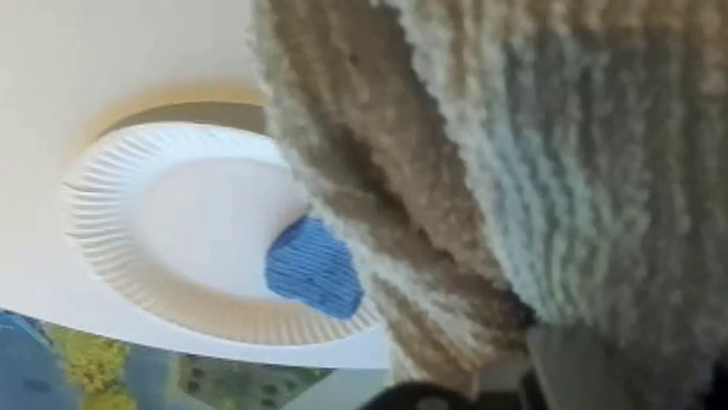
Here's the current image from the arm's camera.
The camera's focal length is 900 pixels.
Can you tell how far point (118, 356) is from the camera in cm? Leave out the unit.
247.6
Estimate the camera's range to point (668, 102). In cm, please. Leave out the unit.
10.8
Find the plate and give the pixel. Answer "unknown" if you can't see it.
(192, 228)
